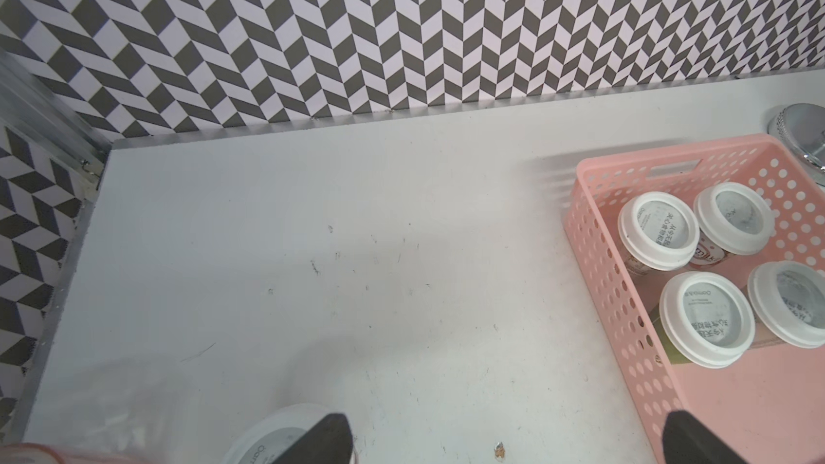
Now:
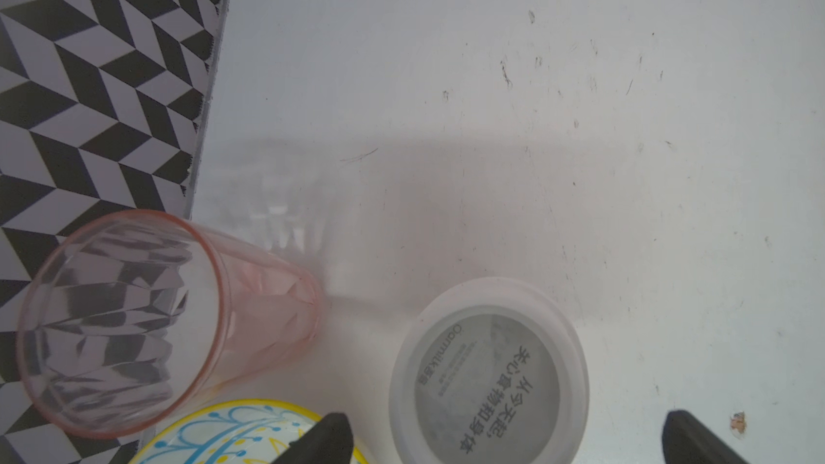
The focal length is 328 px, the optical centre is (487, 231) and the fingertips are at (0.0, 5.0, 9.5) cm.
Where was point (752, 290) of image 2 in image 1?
[491, 360]
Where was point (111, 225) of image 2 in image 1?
out of view
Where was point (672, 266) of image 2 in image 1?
[441, 360]
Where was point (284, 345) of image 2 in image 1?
out of view
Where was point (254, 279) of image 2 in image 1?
out of view
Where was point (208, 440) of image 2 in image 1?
out of view
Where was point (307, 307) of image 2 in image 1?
out of view
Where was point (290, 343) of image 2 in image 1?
out of view
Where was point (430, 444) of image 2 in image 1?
out of view
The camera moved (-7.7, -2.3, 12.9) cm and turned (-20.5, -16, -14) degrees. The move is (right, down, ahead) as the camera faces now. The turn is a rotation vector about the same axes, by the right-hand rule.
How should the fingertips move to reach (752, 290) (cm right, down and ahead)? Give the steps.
Match in image 1: (491, 360)
Lens distortion: small
Corrected for the turn = (491, 360) rotated by (20.5, 16, 14) degrees = (565, 247)
Disparity in x = 565 − 752 = -187 px
Pixels from centre = 565 − 487 = 78 px
Depth = (focal length × move right − pixels from centre × move ahead) ÷ disparity = (328 × (-7.7) − 78 × 12.9) ÷ (-187) = (-2525.6 − 1006.2) ÷ (-187) = -3531.8 ÷ (-187) = 18.9 cm
Right of the camera ≈ 15.2 cm
Down from the camera ≈ 3.1 cm
Offset = (right, down, depth) − fingertips = (15.2, 3.1, 18.9) − (0.0, 5.0, 9.5) = (15.2, -1.9, 9.4) cm
Would the fingertips close on that exact spot? no
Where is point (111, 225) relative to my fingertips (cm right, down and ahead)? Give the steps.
Match in image 1: out of view, so can't triangulate
Estimated depth ≈ 12.3 cm
Right of the camera = (x − centre x) × depth ÷ focal length = (111 − 487) × 12.3 ÷ 328 = -14.1 cm
Down from the camera = (y − centre y) × depth ÷ focal length = (225 − 231) × 12.3 ÷ 328 = -0.2 cm
Offset = (right, down, depth) − fingertips = (-14.1, -0.2, 12.3) − (0.0, 5.0, 9.5) = (-14.1, -5.2, 2.8) cm
Would the fingertips close on that exact spot? no
